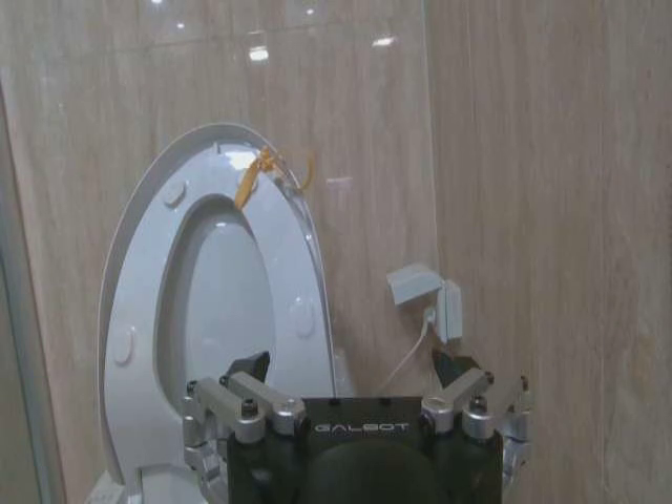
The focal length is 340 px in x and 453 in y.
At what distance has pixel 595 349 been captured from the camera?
0.403 m

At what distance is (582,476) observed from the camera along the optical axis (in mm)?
443

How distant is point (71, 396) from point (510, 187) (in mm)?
1098

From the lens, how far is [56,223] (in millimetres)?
864

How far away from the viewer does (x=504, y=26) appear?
549 millimetres

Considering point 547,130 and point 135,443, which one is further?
point 135,443

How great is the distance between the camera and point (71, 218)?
86.5 centimetres

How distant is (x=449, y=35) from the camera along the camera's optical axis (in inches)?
30.28

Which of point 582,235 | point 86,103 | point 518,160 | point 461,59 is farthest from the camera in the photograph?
point 86,103

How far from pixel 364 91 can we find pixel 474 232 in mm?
390

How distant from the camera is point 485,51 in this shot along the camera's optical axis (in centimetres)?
61.6

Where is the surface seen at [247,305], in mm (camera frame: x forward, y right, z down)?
(617, -168, 66)

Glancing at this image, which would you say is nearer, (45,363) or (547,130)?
(547,130)

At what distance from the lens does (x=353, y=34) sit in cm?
87.3

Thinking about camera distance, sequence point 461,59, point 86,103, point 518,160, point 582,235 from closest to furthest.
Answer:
point 582,235, point 518,160, point 461,59, point 86,103

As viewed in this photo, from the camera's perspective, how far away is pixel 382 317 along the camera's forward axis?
34.87 inches

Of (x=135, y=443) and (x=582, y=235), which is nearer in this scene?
(x=582, y=235)

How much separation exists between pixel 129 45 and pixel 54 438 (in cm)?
78.7

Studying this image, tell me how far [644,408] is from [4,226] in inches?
49.62

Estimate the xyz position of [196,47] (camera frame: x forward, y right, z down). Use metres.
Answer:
(0.851, -0.360, -0.395)

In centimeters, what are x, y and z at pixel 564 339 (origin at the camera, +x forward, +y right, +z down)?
(46.0, 30.7, 8.5)

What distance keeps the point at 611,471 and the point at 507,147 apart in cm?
37.2

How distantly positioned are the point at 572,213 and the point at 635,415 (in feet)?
0.596
